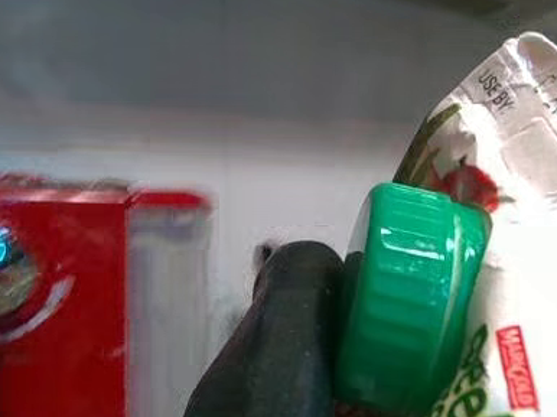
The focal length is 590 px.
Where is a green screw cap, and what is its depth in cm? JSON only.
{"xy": [409, 292], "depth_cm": 6.5}
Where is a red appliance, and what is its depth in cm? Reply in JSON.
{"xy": [32, 335], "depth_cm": 32.9}
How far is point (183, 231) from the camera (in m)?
0.411
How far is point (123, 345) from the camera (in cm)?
35.6
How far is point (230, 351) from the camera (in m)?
0.065
